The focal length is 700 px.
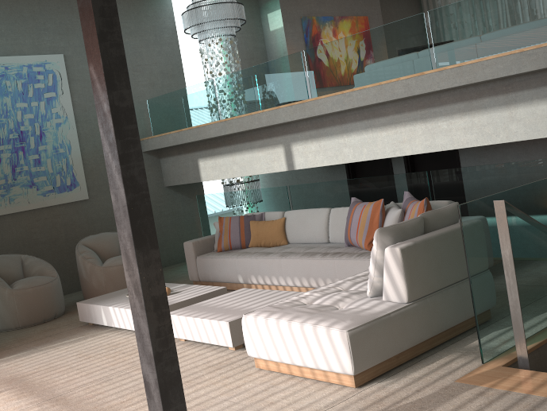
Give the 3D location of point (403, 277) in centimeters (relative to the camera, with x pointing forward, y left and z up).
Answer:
(455, -83, -46)

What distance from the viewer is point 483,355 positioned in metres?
4.35

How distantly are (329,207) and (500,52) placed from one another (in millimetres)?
3279

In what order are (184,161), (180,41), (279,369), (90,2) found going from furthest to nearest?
(180,41) > (184,161) > (279,369) > (90,2)

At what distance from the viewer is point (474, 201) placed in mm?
4377

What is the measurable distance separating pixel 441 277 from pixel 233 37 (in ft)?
23.1

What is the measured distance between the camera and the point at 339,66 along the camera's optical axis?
24.9ft

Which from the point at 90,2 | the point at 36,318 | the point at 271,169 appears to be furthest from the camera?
the point at 271,169

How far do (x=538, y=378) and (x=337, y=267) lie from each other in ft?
8.97

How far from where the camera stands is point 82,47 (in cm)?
984

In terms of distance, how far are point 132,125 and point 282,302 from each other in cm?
237

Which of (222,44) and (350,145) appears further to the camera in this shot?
(222,44)

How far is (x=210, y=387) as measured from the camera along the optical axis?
4696 millimetres

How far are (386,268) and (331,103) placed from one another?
10.6 ft

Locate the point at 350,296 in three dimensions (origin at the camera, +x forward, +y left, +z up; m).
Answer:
(4.90, -0.53, -0.63)

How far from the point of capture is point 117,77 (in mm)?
2966

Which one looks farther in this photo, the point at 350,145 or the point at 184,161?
the point at 184,161

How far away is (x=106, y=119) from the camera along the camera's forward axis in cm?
297

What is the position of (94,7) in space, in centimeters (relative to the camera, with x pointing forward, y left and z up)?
(291, 75, 84)

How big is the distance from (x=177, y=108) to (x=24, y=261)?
3060 mm

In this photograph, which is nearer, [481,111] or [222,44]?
[481,111]

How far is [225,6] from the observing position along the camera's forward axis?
10531 millimetres

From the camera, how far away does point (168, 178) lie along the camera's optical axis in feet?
34.6
